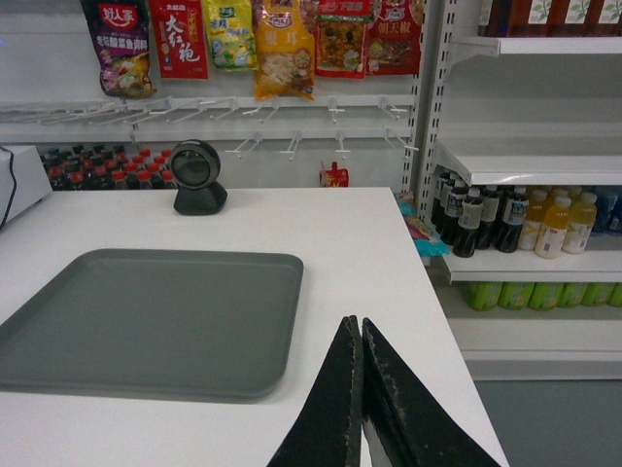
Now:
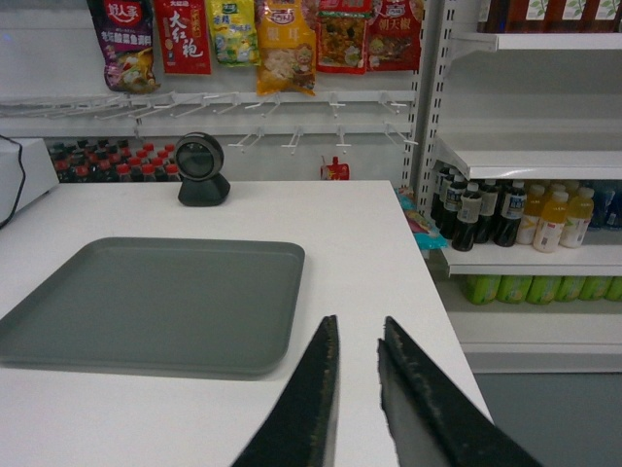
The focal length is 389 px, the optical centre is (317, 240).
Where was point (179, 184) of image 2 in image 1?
[175, 191]
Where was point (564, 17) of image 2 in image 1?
[566, 20]
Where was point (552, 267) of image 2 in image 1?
[555, 273]
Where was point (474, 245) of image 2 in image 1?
[476, 251]
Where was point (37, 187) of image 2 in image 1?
[29, 196]
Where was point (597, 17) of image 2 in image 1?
[600, 21]
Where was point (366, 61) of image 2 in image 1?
[366, 65]
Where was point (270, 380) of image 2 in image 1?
[268, 404]
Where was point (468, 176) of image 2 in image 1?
[470, 182]
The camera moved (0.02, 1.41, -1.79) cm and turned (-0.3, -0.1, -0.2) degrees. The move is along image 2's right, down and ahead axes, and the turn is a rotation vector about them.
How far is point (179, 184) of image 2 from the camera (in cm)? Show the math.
In image 1: (175, 191)
Lens distortion: small
With the camera's turn undone = (175, 191) rotated by (0.3, 0.1, 0.2) degrees = (176, 188)
Disparity in y = 188 - 184 = 4 px, too small to triangulate
Depth ~ 86.4 cm
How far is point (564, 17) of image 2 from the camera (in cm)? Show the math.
In image 1: (566, 20)
Lens distortion: small
With the camera's turn undone = (566, 20) rotated by (0.3, 0.1, 0.2) degrees = (568, 18)
Disparity in x = 568 - 564 = 4 px, too small to triangulate
Depth ~ 94.0 cm
